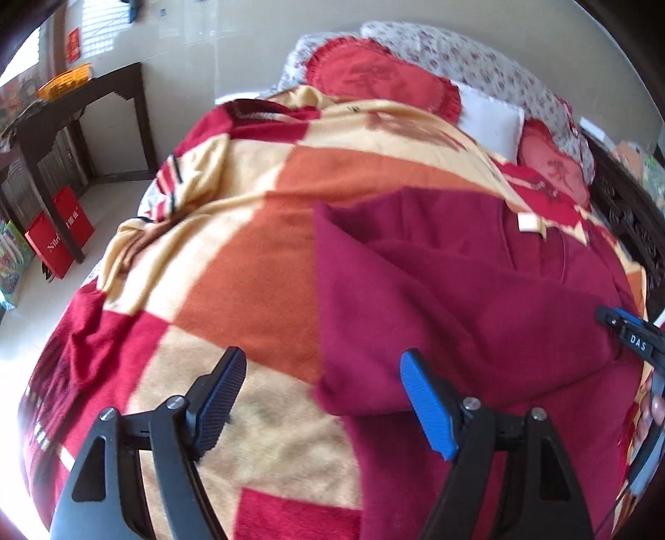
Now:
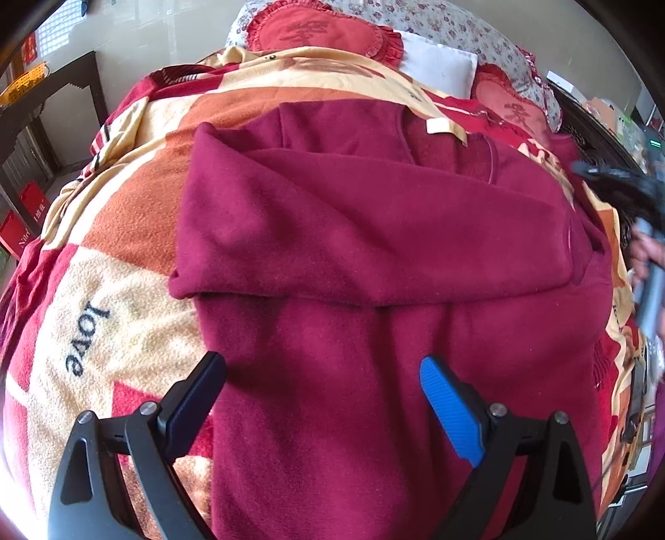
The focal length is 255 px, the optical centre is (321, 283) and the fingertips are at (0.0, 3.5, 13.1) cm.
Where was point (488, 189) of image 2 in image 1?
[562, 290]
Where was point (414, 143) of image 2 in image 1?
[510, 241]
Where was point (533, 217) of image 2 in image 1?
[588, 312]
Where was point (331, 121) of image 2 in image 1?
[447, 214]
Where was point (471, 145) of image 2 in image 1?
[549, 240]
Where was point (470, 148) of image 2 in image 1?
[548, 243]
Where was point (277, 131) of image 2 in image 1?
[398, 220]
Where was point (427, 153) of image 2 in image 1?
[519, 253]
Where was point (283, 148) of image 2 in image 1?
[406, 242]
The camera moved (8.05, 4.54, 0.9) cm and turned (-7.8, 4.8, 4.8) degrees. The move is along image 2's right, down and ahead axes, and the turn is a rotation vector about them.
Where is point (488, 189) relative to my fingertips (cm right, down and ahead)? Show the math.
Match in image 1: (562, 290)
Lens distortion: too large to triangulate
Estimated depth: about 18.0 cm
Right of the camera: about 14.9 cm
Down from the camera: about -8.4 cm
From the fingertips = (right, down, depth) - fingertips = (14.9, -8.4, 18.0) - (0.0, 3.5, 13.1) = (14.9, -11.9, 4.9) cm
Would the fingertips close on that exact spot? no
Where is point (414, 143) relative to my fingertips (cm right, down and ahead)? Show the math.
Match in image 1: (510, 241)
Lens distortion: too large to triangulate
Estimated depth: about 19.6 cm
Right of the camera: about 8.5 cm
Down from the camera: about -12.9 cm
From the fingertips = (right, down, depth) - fingertips = (8.5, -12.9, 19.6) - (0.0, 3.5, 13.1) = (8.5, -16.4, 6.5) cm
Would the fingertips close on that exact spot? no
